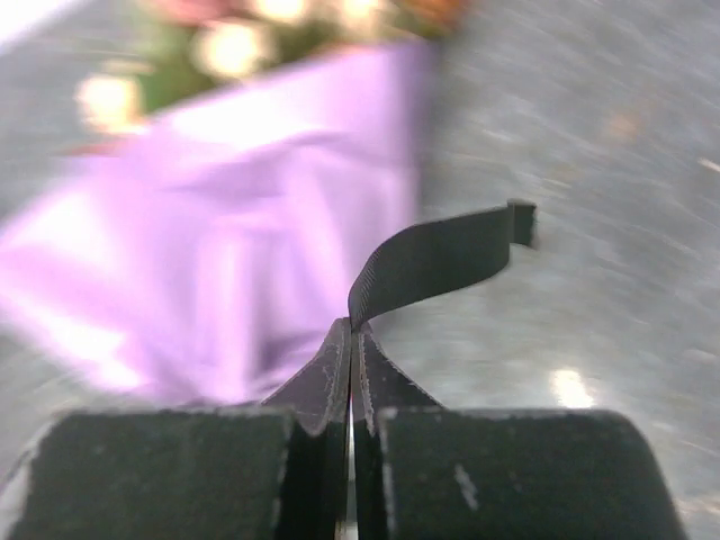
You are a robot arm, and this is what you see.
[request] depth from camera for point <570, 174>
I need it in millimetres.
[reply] 277 millimetres
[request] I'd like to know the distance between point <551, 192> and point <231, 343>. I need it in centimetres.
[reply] 22.2 centimetres
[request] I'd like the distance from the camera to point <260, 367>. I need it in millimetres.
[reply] 263 millimetres
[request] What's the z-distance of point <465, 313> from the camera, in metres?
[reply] 0.280 metres
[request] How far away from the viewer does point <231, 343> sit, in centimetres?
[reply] 26.9 centimetres
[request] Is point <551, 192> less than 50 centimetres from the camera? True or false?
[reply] True
